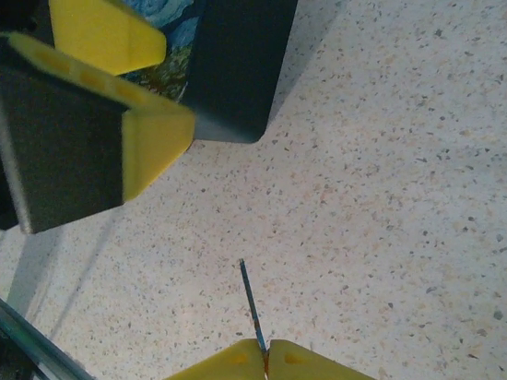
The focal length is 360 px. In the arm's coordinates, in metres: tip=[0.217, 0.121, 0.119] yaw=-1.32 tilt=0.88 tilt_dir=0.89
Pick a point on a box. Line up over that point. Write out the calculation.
Box: pixel (233, 74)
Going straight down, the gripper lands at: (396, 328)
Gap right in the picture ≈ -0.069 m
Gap up in the picture ≈ 0.148 m
Picture right, in the arm's axes = (cos(yaw), sin(yaw)) = (cos(-1.32), sin(-1.32)) = (0.248, -0.969)
Picture up, in the arm's axes = (-sin(yaw), cos(yaw)) = (0.969, 0.248)
Move = gap right × picture right + gap up × picture up = -0.069 × (0.248, -0.969) + 0.148 × (0.969, 0.248) = (0.126, 0.104) m
Target = tip + move = (0.217, 0.121) + (0.126, 0.104) = (0.343, 0.225) m
Length of the move = √(0.126² + 0.104²) = 0.163 m
Lined up already (within 0.02 m)? 0.163 ≥ 0.02, so no
